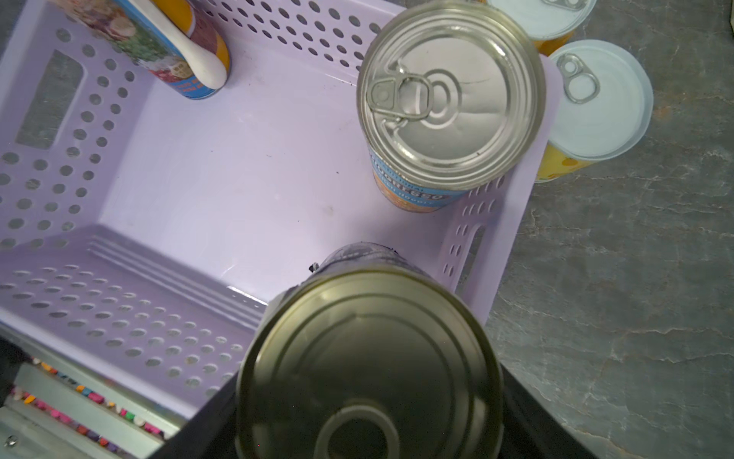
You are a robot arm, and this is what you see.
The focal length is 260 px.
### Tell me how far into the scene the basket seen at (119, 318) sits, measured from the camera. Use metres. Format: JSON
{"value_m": 0.186}

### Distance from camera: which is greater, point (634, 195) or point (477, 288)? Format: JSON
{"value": "point (634, 195)"}

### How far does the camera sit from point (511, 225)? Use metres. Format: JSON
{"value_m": 0.141}

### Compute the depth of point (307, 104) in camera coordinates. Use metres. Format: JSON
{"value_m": 0.237}

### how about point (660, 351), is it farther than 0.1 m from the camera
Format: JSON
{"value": true}

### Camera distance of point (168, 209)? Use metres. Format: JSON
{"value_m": 0.239}

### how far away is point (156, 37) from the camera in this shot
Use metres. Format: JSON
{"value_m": 0.176}

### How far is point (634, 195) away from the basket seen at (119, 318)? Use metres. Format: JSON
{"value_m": 0.418}

